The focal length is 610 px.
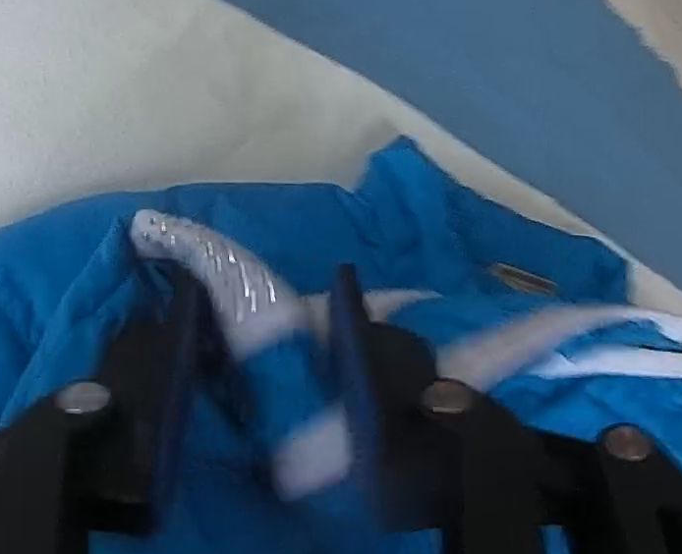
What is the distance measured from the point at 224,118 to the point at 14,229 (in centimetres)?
9.6

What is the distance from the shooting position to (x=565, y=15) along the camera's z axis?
0.43m

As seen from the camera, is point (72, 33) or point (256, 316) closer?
point (256, 316)

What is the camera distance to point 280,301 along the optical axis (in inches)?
5.25

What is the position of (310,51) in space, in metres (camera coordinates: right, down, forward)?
(-0.012, -0.092, 0.240)

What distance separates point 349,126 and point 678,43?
63.4 cm

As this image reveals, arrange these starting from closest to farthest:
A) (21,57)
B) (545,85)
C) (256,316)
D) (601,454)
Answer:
(601,454), (256,316), (21,57), (545,85)

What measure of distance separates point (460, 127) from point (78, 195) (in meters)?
0.19

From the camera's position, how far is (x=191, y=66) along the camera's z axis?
0.663 feet

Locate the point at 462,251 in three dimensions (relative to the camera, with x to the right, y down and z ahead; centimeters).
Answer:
(4.6, -0.8, 22.8)

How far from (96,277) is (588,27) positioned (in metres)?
0.46

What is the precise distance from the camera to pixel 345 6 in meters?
0.26

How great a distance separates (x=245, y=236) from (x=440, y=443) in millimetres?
98

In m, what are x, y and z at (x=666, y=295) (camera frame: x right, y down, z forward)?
(0.240, 0.025, 0.408)

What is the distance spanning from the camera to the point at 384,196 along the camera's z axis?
214mm

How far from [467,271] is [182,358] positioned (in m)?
0.15

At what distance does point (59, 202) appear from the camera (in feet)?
0.54

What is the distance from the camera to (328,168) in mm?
232

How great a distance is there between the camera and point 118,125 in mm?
180

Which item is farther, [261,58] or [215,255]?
[261,58]

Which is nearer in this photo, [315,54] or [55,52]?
[55,52]

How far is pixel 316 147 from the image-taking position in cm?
23.1

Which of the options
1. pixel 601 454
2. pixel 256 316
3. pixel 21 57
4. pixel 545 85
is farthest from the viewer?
pixel 545 85
